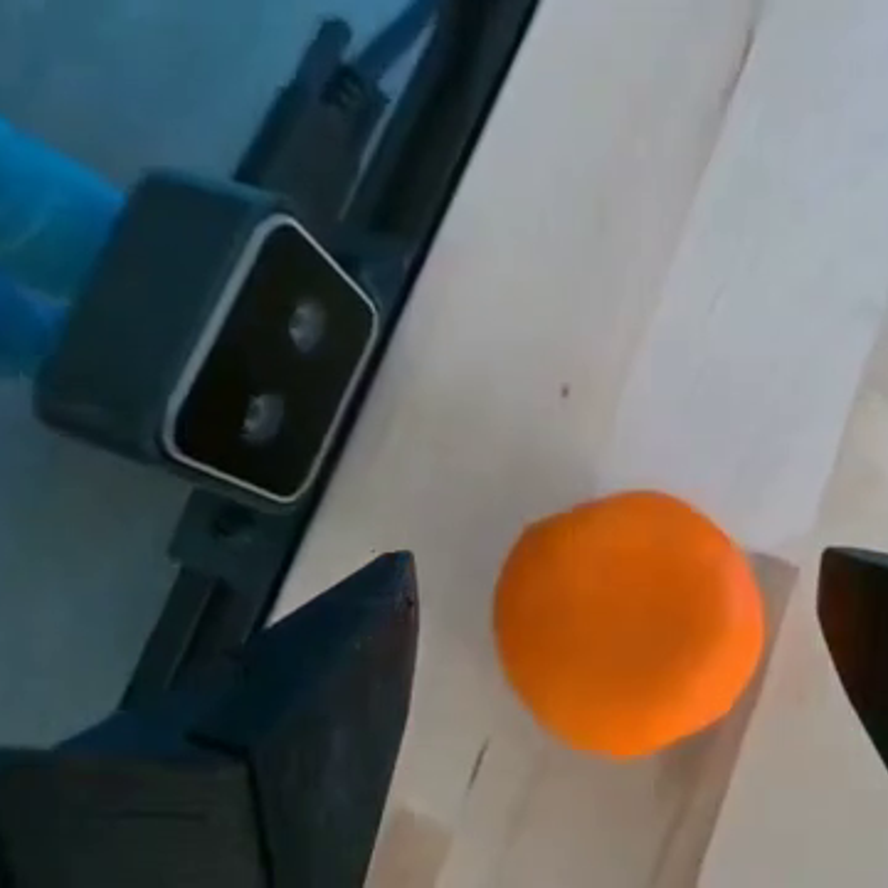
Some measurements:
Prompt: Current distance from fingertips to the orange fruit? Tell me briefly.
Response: From the end effector fingertips to the orange fruit it is 1.5 centimetres.

